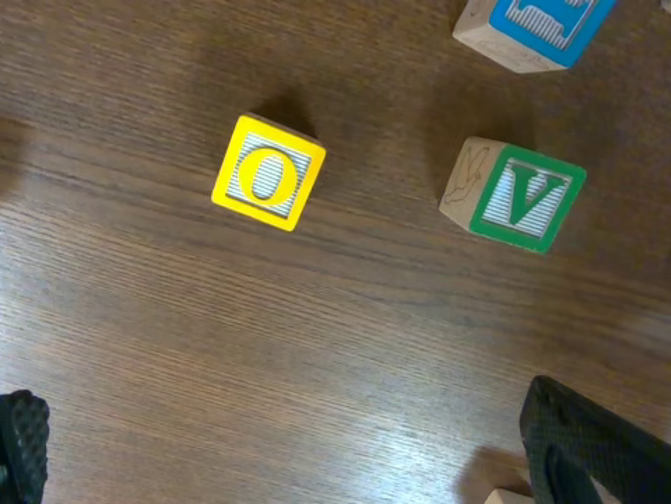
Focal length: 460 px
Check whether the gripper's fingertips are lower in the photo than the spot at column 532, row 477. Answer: No
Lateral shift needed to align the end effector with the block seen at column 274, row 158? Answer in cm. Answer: 0.2 centimeters right
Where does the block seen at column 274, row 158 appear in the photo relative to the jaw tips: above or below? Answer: Above
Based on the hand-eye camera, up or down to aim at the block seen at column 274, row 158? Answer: Up
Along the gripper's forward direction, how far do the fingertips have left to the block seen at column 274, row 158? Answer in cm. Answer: 7.5 centimeters
